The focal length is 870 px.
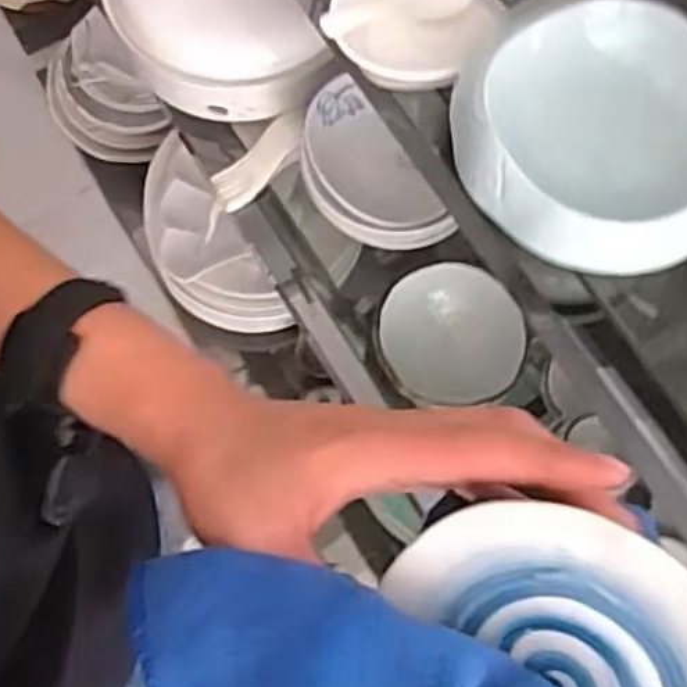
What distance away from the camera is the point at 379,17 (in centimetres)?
60.8

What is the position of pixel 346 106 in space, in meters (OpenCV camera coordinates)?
(0.002, -0.258, 0.920)

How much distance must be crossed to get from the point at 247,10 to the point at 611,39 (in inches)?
18.45

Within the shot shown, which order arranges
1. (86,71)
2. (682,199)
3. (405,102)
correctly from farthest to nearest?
(86,71), (405,102), (682,199)

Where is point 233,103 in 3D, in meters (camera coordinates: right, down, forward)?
(-0.123, -0.270, 0.943)

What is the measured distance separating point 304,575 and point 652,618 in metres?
0.108

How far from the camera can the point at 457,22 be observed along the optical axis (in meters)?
0.635

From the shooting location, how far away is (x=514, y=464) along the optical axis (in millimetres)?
286

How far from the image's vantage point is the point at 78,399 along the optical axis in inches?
14.68

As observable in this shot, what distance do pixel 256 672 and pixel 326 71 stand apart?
2.419ft

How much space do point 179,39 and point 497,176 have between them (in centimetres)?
50.1

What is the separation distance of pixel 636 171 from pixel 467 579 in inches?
13.18

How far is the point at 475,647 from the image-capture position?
28.7cm

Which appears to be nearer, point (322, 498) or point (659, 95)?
point (322, 498)

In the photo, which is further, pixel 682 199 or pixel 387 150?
pixel 387 150

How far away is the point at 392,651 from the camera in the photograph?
0.898ft

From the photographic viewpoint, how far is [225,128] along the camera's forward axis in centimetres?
100.4

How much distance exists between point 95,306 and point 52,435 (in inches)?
2.42

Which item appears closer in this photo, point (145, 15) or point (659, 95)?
point (659, 95)

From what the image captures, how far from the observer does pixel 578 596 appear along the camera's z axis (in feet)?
0.945

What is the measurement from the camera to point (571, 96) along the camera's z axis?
1.816ft

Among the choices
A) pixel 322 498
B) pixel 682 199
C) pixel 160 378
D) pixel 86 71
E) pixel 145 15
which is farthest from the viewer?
pixel 86 71

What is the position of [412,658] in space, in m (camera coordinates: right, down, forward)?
(0.020, 0.094, 0.272)
